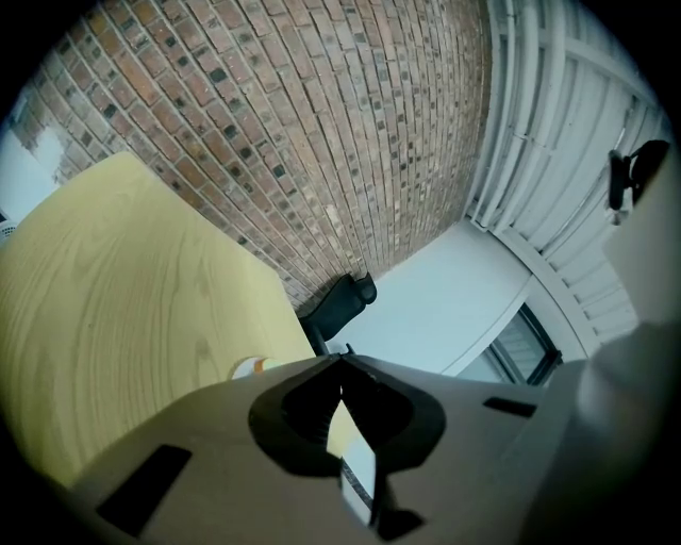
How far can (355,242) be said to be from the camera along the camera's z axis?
1.07 meters

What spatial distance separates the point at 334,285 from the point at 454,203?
1483 millimetres

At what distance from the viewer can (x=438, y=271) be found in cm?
155.8

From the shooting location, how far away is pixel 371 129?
0.56 m

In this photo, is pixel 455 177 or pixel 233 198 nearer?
pixel 233 198

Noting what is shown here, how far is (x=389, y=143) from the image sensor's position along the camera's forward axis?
642 millimetres

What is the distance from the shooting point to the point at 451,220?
1623mm

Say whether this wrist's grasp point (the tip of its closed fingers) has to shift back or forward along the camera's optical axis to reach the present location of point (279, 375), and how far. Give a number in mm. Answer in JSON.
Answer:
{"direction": "back", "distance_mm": 37}

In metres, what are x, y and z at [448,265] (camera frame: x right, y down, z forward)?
(1.163, -0.085, 1.556)

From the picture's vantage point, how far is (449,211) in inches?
56.51

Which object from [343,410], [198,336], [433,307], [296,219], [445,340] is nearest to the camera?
[198,336]

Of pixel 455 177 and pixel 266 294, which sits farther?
pixel 455 177

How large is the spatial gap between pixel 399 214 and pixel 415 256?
30.97 inches

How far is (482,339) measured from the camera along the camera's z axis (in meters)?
1.15

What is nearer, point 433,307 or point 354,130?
point 354,130

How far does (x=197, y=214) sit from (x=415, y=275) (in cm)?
174.9

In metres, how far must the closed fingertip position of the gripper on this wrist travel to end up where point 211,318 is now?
0.25

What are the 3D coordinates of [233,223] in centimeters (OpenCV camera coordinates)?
(-44.7, -20.9, 57.7)

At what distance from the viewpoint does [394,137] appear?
62.4cm

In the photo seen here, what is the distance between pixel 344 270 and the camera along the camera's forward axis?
4.134 ft

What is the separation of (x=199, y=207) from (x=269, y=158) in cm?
31.8

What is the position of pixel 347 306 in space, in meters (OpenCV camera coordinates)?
(0.050, 0.273, 1.320)

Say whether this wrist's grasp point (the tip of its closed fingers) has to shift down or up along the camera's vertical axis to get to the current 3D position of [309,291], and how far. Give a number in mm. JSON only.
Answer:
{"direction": "down", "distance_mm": 84}

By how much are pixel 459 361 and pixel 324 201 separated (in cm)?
165.0

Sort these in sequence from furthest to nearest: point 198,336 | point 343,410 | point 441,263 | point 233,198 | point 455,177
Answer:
point 441,263, point 455,177, point 233,198, point 343,410, point 198,336

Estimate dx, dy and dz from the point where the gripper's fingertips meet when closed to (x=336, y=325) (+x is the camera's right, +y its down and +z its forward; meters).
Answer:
(-0.048, 0.398, 1.245)

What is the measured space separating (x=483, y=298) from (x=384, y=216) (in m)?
1.33
